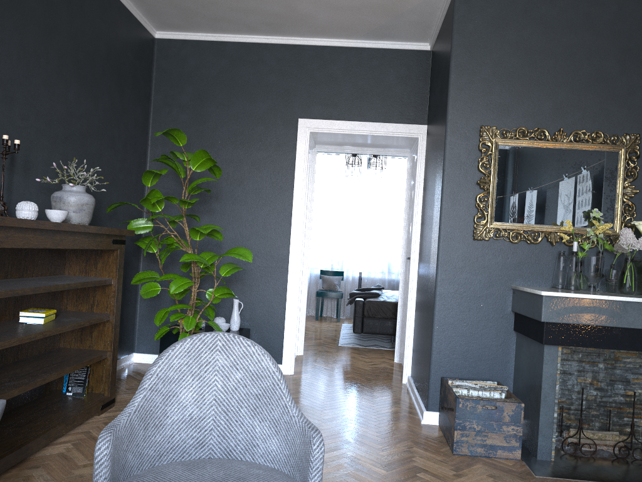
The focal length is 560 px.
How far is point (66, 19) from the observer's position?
11.7ft

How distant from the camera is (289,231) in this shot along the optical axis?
4.98 m

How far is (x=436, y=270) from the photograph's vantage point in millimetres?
3780

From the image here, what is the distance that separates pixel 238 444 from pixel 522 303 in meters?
2.29

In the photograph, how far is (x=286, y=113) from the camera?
499cm

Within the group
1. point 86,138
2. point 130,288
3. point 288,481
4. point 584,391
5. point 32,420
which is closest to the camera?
point 288,481

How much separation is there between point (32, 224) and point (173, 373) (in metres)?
1.22

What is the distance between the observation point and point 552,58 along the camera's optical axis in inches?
147

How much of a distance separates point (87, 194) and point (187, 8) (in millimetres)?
2058

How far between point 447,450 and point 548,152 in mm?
2036

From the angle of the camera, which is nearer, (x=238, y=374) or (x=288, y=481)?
(x=288, y=481)

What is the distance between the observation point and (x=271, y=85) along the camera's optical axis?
4998mm

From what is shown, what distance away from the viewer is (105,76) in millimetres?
4141

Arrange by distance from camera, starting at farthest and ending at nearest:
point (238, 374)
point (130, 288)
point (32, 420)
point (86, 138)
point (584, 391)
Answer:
point (130, 288) > point (86, 138) > point (584, 391) > point (32, 420) > point (238, 374)

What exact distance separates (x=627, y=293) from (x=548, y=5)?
6.46ft

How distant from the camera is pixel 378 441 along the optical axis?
10.9 feet

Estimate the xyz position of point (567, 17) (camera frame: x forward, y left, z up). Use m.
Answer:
(3.73, -1.65, 1.56)

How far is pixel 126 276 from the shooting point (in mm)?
4786

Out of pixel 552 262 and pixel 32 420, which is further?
pixel 552 262

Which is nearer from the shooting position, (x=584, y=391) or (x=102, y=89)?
(x=584, y=391)

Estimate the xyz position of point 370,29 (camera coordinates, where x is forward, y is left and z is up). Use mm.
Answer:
(4668, -419, 1851)

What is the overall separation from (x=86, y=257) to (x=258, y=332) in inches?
70.8

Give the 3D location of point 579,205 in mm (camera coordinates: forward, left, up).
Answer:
(3702, -1722, 295)
